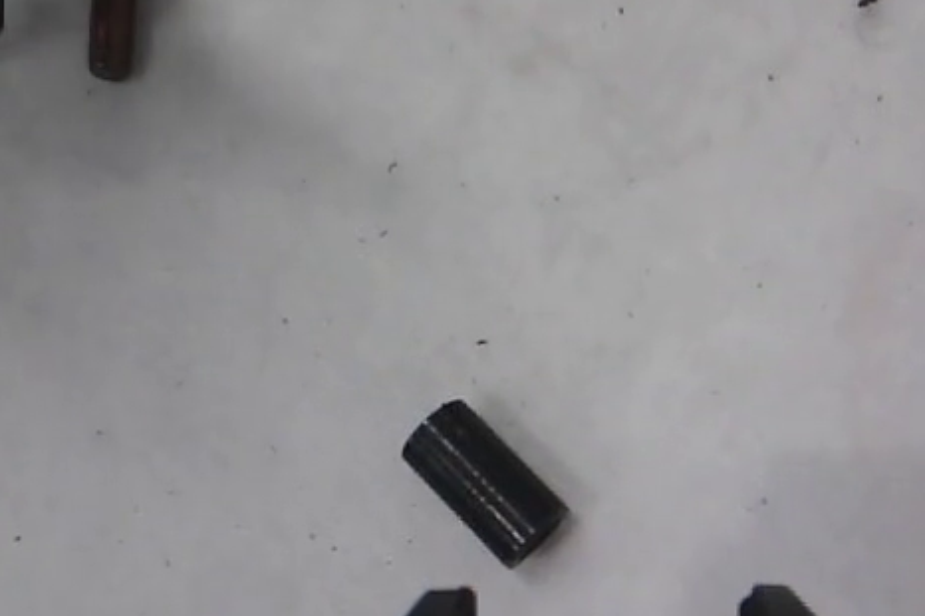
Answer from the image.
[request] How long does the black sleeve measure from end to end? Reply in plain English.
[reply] In real life, the black sleeve is about 1.4 inches long.
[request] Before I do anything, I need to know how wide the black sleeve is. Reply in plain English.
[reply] Measured across, the black sleeve comes to 0.7 inches.
